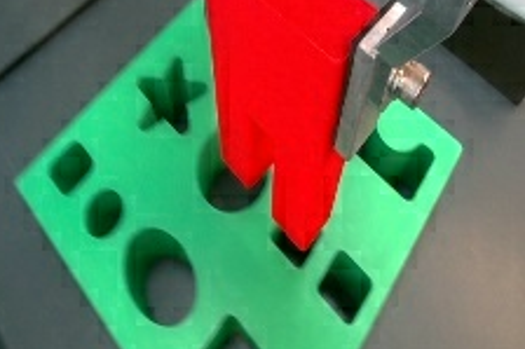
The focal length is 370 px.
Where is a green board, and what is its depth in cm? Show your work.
Location: (130, 186)
Edge pixels: (52, 145), (376, 313)
Apparent size = √((376 - 52)² + (313 - 145)²) = 365 px
Physical size ≈ 24.3 cm
Distance = focal length × physical size / apparent size = 370 × 24.3 / 365 = 24.6 cm
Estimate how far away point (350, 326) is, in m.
0.221
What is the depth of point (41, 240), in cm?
29.5
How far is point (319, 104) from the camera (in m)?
0.129
